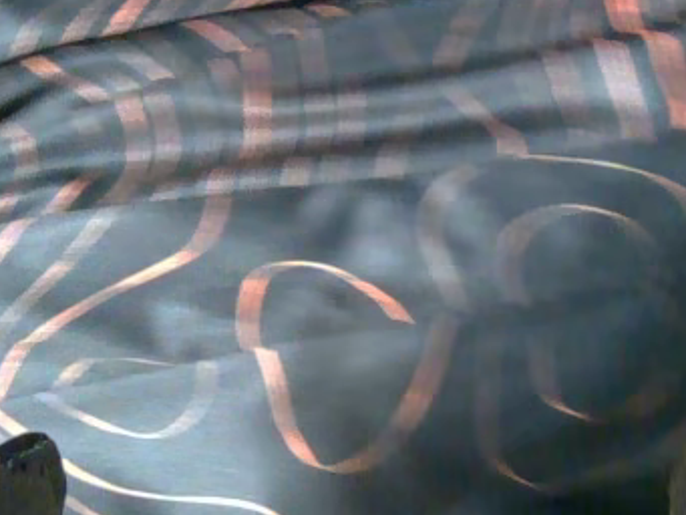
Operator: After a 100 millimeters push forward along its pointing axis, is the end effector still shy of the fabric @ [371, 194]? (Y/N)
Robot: N.
